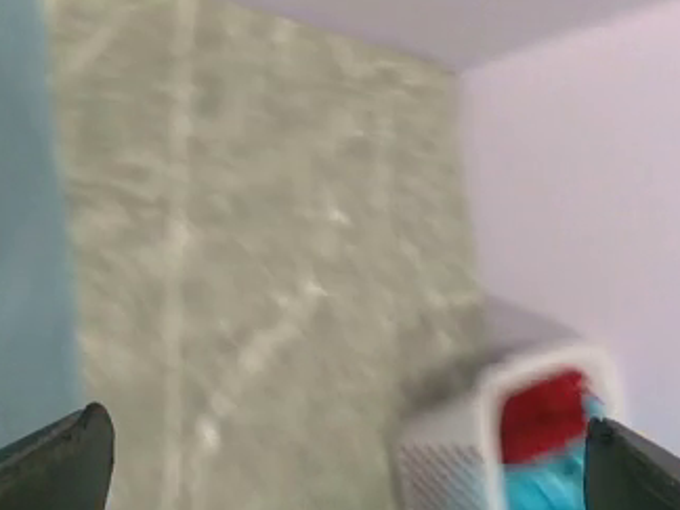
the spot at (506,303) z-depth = 0.795 metres
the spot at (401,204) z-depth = 0.691 metres
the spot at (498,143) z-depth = 0.799 metres
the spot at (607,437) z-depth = 0.130 metres
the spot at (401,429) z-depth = 0.634 metres
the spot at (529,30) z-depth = 0.723 metres
